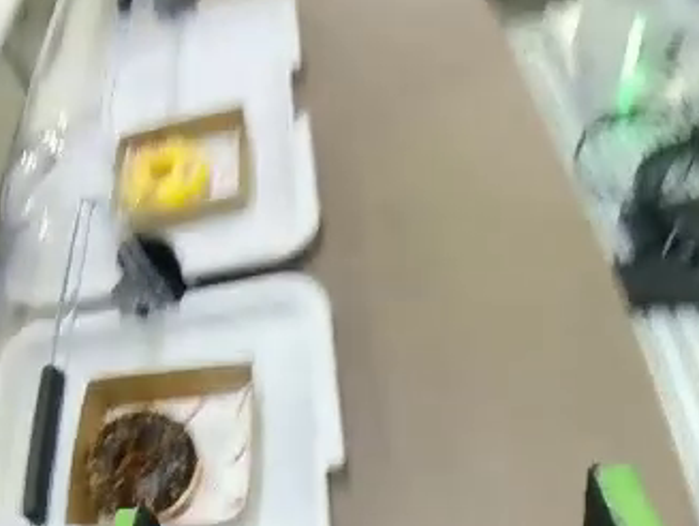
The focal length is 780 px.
3D dist the chocolate donut at pixel <144, 462> to the yellow-frosted donut at pixel <165, 174> ... 12.7 in
closest between the yellow-frosted donut at pixel <165, 174> and point <550, 50> ... The yellow-frosted donut at pixel <165, 174>
straight-line distance point <347, 516> to point <169, 388> ... 7.1 in
depth of the chocolate donut at pixel <144, 462> ... 21.7 in
nearer item, point <347, 516> vs point <411, 255> ... Point <347, 516>
estimated depth of point <477, 268> ... 26.0 in
proximity winner point <169, 388> vs point <610, 212> ... Point <169, 388>
d(point <477, 268>, point <144, 418>) ... 12.0 in
